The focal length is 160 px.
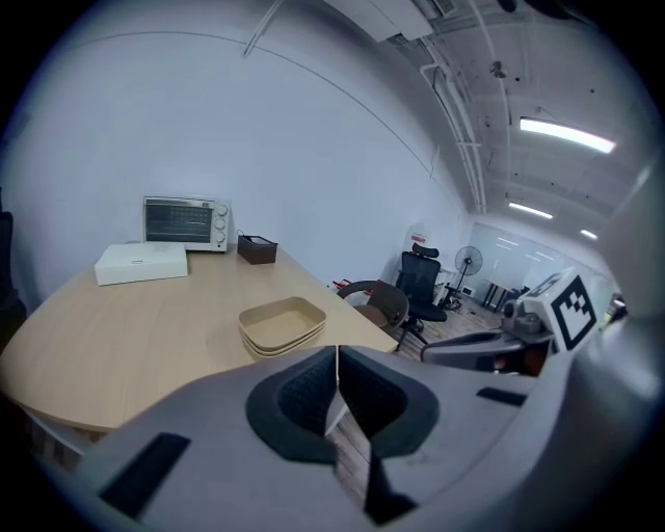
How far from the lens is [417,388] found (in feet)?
0.171

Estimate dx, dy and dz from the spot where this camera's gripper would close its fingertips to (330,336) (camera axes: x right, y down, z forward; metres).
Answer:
(-0.017, 0.120, 0.257)

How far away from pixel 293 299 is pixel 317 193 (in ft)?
3.191

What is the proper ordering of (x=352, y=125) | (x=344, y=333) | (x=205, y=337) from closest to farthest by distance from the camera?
(x=205, y=337) → (x=344, y=333) → (x=352, y=125)

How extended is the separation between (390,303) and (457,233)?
3.825 metres

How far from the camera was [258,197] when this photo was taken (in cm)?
90.1

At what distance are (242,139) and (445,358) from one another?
122.5 cm

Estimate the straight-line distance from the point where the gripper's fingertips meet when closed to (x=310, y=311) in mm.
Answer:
265

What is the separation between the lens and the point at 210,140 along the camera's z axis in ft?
1.967

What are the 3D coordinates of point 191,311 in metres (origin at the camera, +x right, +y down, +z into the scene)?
(-0.350, 0.111, 0.297)

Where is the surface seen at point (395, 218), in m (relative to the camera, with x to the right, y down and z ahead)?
(0.726, -0.568, 1.755)

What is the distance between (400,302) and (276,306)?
875mm

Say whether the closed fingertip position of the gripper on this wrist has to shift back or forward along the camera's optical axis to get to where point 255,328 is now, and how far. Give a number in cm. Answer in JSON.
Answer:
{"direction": "forward", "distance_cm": 19.1}

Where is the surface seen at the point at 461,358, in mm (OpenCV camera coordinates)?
(123, 90, 113)

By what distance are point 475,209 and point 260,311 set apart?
5663 mm

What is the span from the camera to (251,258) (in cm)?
66.3

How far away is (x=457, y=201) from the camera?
9.388 feet

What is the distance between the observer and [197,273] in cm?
45.7

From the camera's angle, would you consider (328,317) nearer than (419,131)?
Yes

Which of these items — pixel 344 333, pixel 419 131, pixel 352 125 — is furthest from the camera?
pixel 419 131

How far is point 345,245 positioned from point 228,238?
0.966 m

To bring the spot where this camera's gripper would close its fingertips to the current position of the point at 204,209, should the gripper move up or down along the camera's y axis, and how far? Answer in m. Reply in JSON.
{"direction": "up", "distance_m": 0.308}

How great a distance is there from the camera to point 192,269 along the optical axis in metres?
0.469

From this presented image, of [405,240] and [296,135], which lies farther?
[405,240]

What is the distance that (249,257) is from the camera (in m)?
0.671

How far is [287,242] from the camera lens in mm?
1121

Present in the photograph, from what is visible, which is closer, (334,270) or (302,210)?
(302,210)
